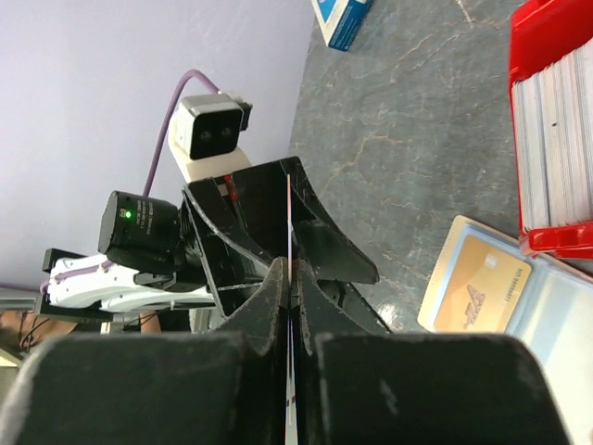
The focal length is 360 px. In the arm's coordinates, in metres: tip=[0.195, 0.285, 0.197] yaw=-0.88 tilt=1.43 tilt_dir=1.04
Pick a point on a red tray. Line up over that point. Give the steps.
Red tray: at (548, 28)
Spot straight below the gripper: (573, 285)
Offset right in the picture ≈ 0.055 m (measured parallel to the ground, though from here the point appears left of the landing spot)
Offset up in the picture ≈ 0.117 m
Picture right, in the arm's axes = (cos(yaw), sin(yaw)) = (cos(-0.88), sin(-0.88)) = (0.637, -0.771)
Picture up, in the arm's axes = (-sin(yaw), cos(yaw)) = (0.771, 0.637)
Move = offset right · picture right + offset up · picture up = 0.055 · (0.637, -0.771) + 0.117 · (0.771, 0.637) = (0.125, 0.032) m
Goal = tip + move = (0.195, 0.285) + (0.125, 0.032) = (0.320, 0.317) m
Distance to move = √(0.125² + 0.032²) = 0.129 m
Already lined up (within 0.02 m)? 0.129 ≥ 0.02, so no
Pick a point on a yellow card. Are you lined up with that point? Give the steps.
Yellow card: at (488, 278)
Spot straight below the gripper: (573, 285)
Offset right in the picture ≈ -0.050 m
Offset up in the picture ≈ 0.012 m
Picture right, in the arm's axes = (cos(yaw), sin(yaw)) = (cos(-0.88), sin(-0.88)) = (0.637, -0.771)
Picture up, in the arm's axes = (-sin(yaw), cos(yaw)) = (0.771, 0.637)
Move = offset right · picture right + offset up · picture up = -0.050 · (0.637, -0.771) + 0.012 · (0.771, 0.637) = (-0.023, 0.046) m
Goal = tip + move = (0.195, 0.285) + (-0.023, 0.046) = (0.172, 0.331) m
Distance to move = √((-0.023)² + 0.046²) = 0.051 m
Lined up (within 0.02 m)? 0.051 ≥ 0.02, so no
